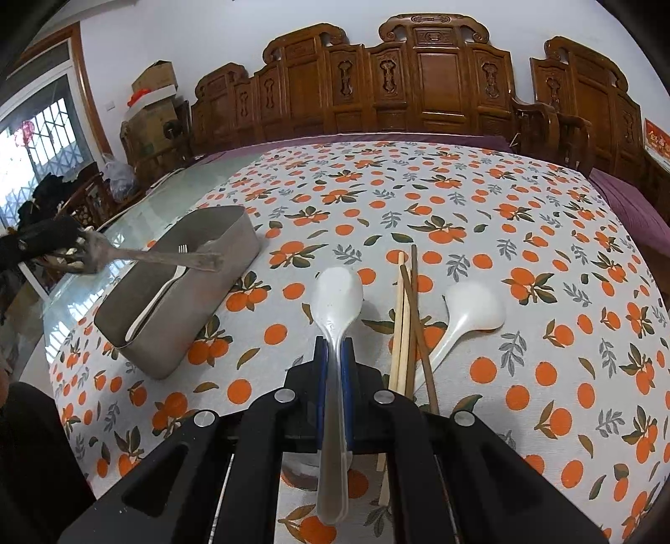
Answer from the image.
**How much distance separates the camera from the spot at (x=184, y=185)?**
About 0.686 m

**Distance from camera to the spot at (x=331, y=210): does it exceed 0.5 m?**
No

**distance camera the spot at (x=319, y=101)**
About 1.116 m

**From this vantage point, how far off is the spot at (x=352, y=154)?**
About 0.510 m

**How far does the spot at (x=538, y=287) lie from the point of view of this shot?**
About 0.185 m

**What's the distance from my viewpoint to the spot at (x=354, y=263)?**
About 0.254 m

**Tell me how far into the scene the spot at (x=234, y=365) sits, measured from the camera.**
About 0.193 m

